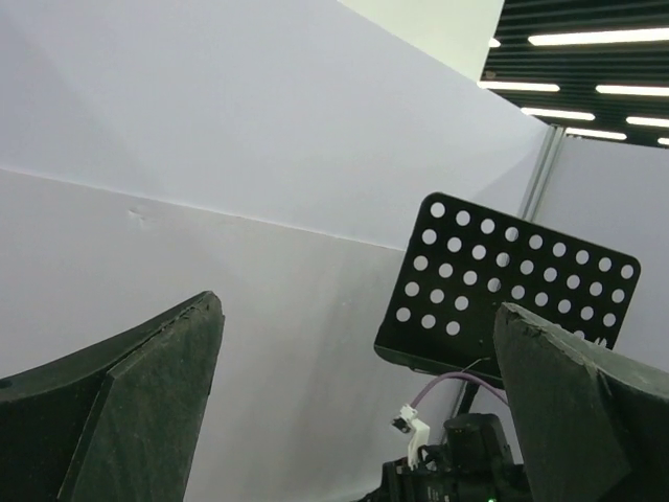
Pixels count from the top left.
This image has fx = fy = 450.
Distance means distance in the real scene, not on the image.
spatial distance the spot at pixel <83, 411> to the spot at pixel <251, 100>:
647 millimeters
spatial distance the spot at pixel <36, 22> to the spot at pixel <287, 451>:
787 millimeters
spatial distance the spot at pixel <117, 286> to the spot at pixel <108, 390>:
613 millimeters
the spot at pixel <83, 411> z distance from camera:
77 millimeters
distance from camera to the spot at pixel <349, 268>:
853 millimeters
